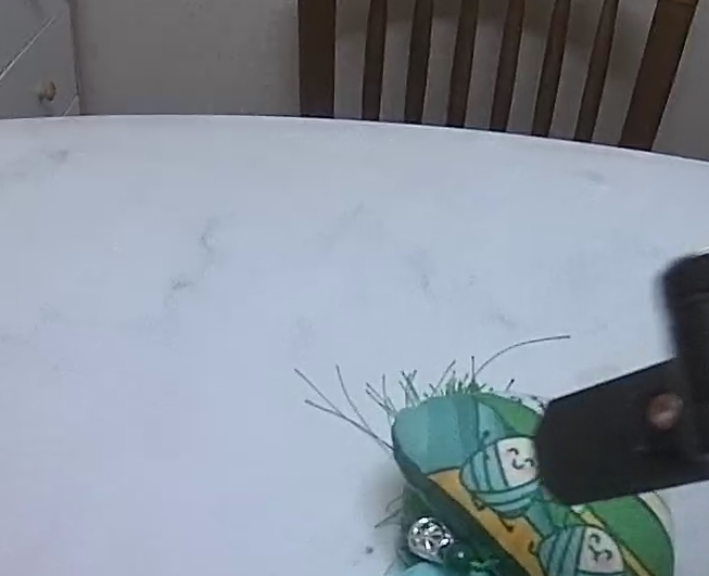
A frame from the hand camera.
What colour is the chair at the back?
Dark brown
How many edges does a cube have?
A cube has twelve edges.
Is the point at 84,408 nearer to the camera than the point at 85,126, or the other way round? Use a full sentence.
Of the point at 85,126 and the point at 84,408, the one in front from the camera's view is the point at 84,408.
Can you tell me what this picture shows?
A black gripper reaches over a green patterned fabric item with frayed threads on a white marbled table, with a wooden chair behind it.
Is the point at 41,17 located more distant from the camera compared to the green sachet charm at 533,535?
yes
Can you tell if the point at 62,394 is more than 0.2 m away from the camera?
yes
